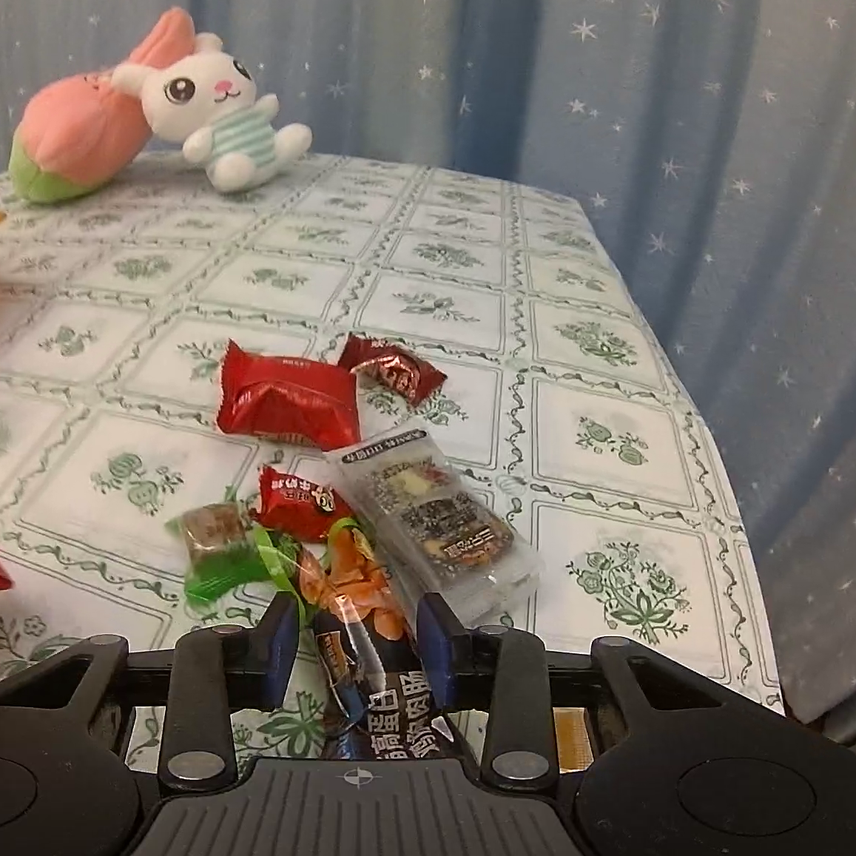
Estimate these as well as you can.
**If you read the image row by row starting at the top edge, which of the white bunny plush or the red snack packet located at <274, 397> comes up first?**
The white bunny plush.

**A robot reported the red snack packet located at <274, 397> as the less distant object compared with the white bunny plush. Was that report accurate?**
Yes.

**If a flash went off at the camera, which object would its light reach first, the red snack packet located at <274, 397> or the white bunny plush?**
The red snack packet.

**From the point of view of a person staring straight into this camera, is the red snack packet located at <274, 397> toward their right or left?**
Right.

